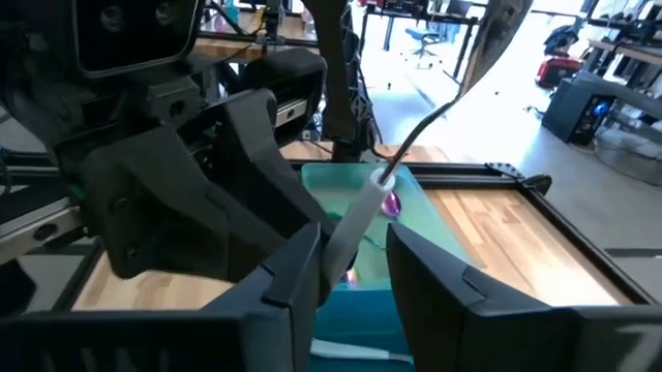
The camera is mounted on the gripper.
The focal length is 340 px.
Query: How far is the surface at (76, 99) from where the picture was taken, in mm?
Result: ~109 mm.
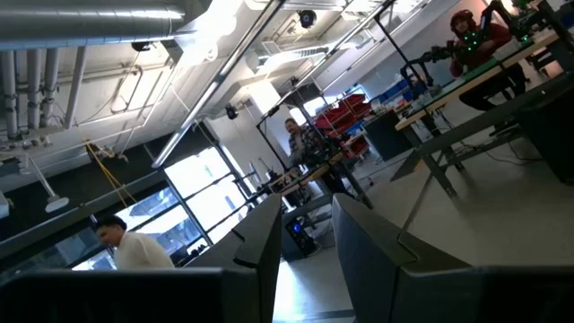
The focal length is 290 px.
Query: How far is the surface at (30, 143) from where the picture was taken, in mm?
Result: ~3090 mm.
